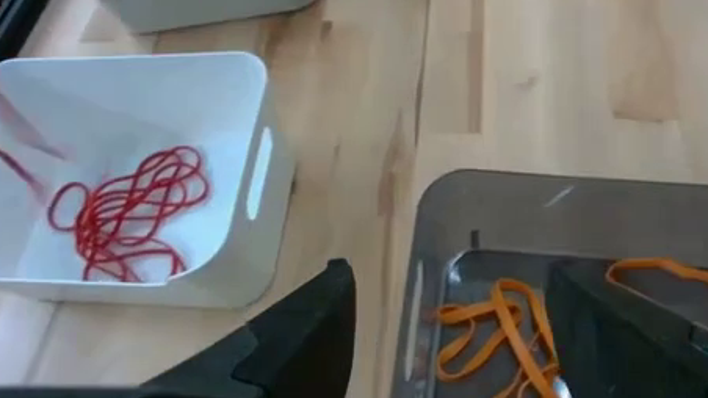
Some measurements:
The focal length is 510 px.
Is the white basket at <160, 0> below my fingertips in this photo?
No.

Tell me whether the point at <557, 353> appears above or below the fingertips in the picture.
The point at <557, 353> appears below the fingertips in the picture.

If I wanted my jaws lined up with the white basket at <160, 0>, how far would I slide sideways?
For the white basket at <160, 0>: 20.7 cm to the left.

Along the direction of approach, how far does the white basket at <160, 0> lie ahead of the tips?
Looks like 33.0 cm.

